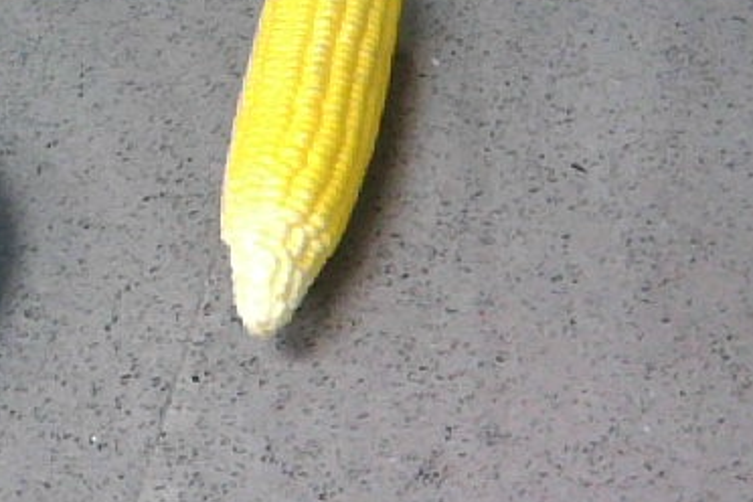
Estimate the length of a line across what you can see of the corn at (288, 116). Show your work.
Actual size ≈ 4.5 cm
Endpoints: (240, 105), (375, 138)
Size in the image = √((375 − 240)² + (138 − 105)²) = 139 px
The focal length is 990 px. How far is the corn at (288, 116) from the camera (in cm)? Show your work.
Distance = focal length × actual size / size in the image = 990 × 4.5 / 139 = 32.1 cm
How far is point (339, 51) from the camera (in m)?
0.337
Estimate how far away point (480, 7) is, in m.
0.416
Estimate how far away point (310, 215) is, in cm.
30.9
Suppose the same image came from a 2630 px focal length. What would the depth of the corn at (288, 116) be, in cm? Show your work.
Distance = focal length × actual size / size in the image = 2630 × 4.5 / 139 = 85.1 cm
